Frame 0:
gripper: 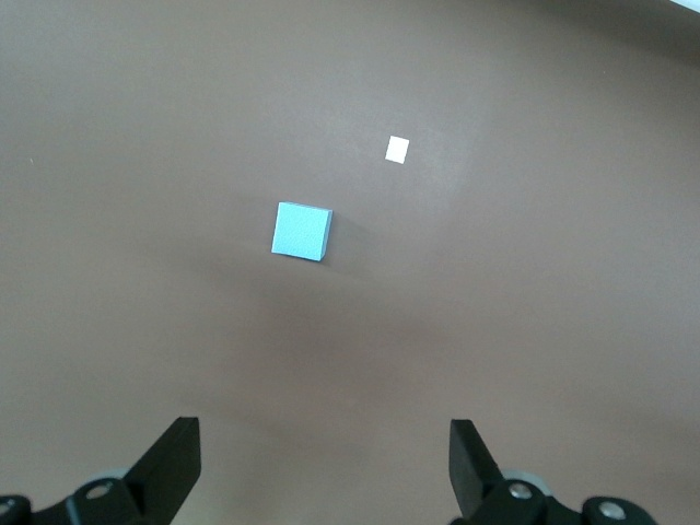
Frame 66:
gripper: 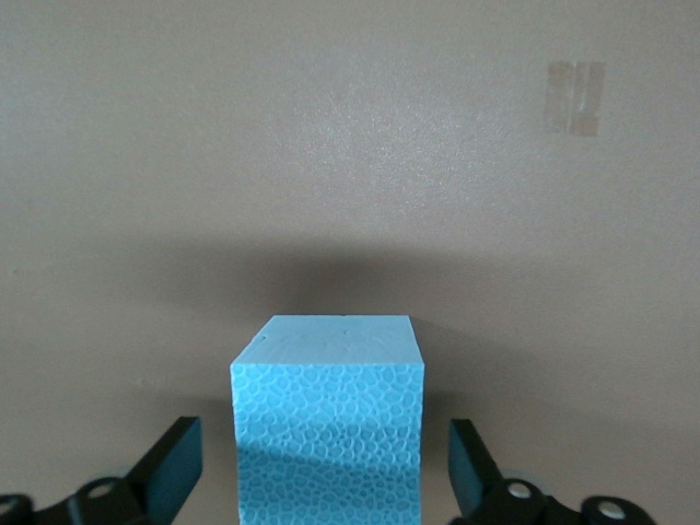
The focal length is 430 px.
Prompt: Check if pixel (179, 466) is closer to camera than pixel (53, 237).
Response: Yes

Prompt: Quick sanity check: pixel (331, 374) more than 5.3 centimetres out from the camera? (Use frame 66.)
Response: Yes

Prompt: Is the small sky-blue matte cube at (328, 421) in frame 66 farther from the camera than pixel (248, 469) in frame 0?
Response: No

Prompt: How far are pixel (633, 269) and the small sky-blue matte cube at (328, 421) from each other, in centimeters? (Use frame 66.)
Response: ~13.5 centimetres

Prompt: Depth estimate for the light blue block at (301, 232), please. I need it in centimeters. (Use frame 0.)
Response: ~49.9 centimetres

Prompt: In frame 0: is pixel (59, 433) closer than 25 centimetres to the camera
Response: No

